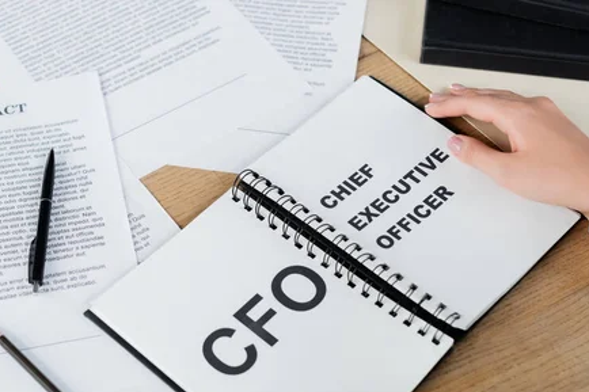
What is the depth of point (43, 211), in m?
0.676
